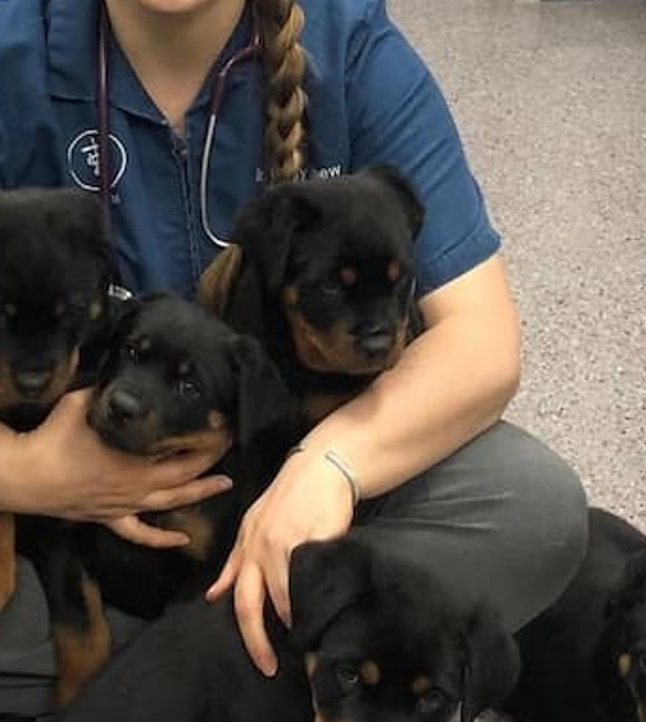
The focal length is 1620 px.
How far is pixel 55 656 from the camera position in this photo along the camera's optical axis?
5.15ft

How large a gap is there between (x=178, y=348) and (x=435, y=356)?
264mm

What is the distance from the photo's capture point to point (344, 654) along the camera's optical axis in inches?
49.0

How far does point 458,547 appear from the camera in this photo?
153 cm

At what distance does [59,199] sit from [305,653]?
18.3 inches

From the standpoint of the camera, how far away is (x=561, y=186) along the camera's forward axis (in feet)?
10.1

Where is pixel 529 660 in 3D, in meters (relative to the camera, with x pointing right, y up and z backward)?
(0.21, -0.30, -1.63)

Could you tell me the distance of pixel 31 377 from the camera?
4.56 feet

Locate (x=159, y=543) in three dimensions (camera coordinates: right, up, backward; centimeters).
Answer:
(-15, -17, -152)

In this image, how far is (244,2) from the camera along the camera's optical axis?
1.62 m

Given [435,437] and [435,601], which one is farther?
[435,437]

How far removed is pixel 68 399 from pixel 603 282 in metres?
1.42

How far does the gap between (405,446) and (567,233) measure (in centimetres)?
146

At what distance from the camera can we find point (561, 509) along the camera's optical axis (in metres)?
1.57

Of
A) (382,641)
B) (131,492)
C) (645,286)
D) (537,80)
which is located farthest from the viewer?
(537,80)

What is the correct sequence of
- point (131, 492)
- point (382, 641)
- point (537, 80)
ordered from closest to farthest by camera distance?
point (382, 641) < point (131, 492) < point (537, 80)

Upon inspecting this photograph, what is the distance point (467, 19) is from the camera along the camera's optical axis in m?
3.96

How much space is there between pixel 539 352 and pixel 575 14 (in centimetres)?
178

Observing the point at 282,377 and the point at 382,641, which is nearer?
the point at 382,641

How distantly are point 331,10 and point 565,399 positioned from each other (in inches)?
34.1

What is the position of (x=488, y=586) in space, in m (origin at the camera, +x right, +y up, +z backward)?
(0.15, -0.21, -1.51)

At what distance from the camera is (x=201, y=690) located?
1.34m

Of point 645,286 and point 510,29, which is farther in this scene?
point 510,29
